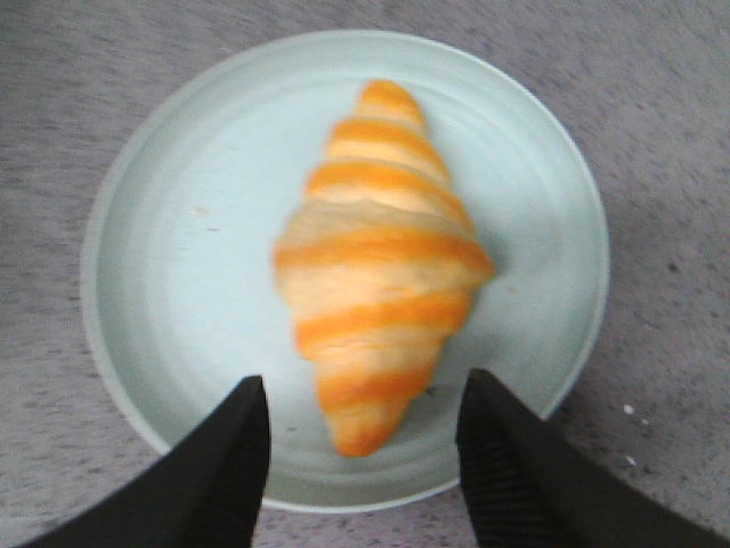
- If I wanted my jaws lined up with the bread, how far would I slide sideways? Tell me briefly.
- Looks like 0.3 cm right.
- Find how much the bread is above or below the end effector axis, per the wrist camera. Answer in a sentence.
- It's 0.1 cm up.
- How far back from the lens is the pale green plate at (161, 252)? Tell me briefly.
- 24.4 cm, roughly.
